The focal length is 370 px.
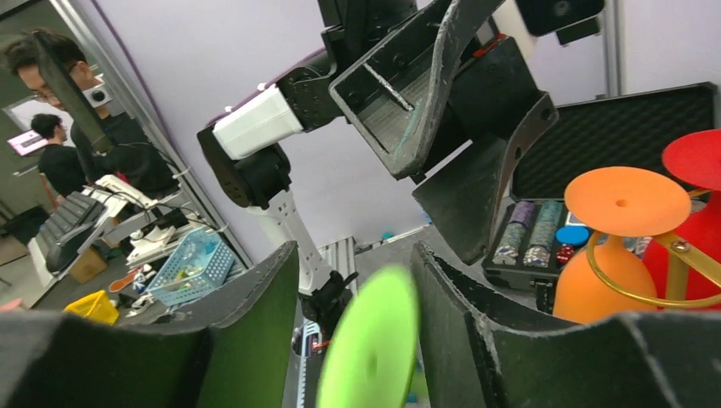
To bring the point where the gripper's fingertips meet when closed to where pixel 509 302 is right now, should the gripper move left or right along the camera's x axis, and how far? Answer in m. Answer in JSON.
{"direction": "right", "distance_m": 0.037}

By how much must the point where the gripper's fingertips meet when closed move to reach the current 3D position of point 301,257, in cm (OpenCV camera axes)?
(-9.3, 6.9, 45.9)

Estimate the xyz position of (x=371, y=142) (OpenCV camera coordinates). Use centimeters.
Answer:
(0.6, -2.8, 16.1)

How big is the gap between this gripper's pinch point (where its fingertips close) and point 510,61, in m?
0.15

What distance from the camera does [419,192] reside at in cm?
22.6

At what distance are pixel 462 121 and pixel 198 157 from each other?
0.81m

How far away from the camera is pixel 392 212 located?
0.99 metres

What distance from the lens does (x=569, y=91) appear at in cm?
86.6

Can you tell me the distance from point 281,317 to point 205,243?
124.5 centimetres

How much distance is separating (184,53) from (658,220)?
848 millimetres

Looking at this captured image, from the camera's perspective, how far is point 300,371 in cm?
69.2

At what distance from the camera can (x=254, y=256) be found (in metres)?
1.02

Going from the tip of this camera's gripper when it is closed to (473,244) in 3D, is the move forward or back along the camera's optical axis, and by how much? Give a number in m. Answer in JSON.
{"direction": "forward", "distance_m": 0.023}

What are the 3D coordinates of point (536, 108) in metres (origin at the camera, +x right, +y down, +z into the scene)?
(0.103, -0.056, 0.212)

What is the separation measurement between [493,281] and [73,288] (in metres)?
4.09

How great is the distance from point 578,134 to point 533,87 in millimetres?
630

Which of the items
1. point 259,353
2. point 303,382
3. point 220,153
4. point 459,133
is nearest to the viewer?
point 259,353

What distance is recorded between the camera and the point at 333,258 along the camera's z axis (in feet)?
3.16

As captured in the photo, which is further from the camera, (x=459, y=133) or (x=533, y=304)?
(x=533, y=304)

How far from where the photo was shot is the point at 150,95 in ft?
2.67

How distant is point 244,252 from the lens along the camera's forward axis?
39.62 inches

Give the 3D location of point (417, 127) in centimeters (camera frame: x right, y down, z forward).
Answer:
(2.4, -3.2, 15.1)

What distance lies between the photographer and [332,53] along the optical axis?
287 mm

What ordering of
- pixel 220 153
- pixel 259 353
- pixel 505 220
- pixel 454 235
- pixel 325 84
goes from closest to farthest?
1. pixel 259 353
2. pixel 454 235
3. pixel 325 84
4. pixel 220 153
5. pixel 505 220

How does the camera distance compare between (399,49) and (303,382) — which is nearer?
(399,49)

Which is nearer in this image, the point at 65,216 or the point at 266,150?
the point at 266,150

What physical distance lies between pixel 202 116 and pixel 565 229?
79.2 cm
